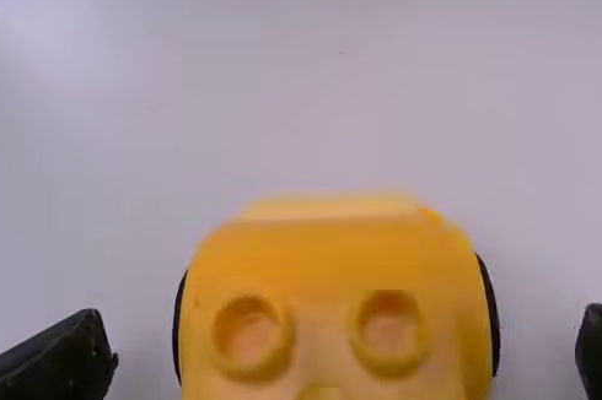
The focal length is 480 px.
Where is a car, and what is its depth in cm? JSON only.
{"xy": [333, 350], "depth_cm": 7.5}
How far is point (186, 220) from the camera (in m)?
0.137
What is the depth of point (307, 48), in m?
0.178
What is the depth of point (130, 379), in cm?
11.1
